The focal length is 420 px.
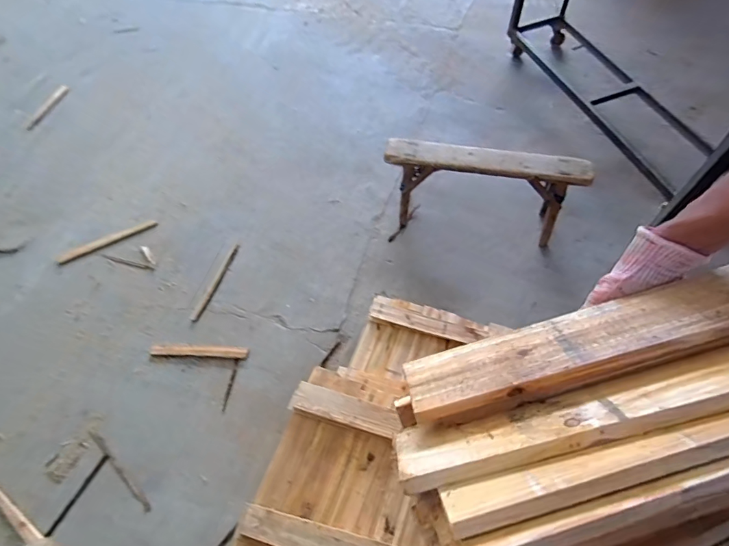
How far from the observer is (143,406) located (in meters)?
1.978

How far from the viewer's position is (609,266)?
228.4 cm

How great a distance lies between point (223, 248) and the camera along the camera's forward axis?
248.9 centimetres

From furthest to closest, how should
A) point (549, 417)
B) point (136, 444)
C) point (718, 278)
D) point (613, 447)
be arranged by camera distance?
point (136, 444), point (718, 278), point (549, 417), point (613, 447)

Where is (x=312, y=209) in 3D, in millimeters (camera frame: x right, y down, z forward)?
(-320, -391, 2573)

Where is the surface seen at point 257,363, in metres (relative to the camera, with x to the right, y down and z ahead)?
(-0.527, 0.446, 2.072)

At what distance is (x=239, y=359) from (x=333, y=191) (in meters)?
1.156

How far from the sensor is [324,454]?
109.3cm

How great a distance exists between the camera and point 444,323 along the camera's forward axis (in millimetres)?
1799

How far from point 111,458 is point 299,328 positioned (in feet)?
3.317

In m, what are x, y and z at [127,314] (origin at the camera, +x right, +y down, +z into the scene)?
(-1.268, 0.222, 2.259)

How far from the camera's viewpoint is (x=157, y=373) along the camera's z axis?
6.767 ft

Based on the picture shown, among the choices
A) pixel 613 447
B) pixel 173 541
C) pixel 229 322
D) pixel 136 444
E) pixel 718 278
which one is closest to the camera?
pixel 613 447

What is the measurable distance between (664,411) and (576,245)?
221.5cm

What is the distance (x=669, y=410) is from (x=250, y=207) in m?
2.526

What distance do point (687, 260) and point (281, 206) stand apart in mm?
2372

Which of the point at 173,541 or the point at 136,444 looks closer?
the point at 173,541

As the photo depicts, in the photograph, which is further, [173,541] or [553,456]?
[173,541]

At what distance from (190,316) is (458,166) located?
1594 mm

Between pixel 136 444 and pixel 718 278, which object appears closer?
pixel 718 278

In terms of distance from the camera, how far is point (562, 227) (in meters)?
2.346

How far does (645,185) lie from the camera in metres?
2.298

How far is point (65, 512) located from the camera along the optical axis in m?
1.760
